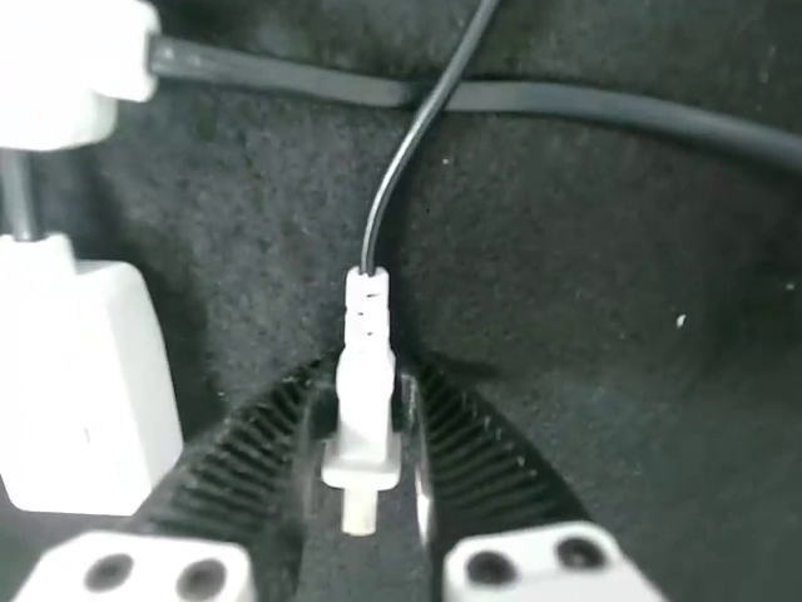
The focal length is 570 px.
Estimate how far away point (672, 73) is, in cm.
9.1
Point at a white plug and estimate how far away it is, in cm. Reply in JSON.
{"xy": [364, 457], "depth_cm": 11.0}
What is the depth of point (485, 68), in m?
0.092
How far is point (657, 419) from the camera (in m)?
0.122
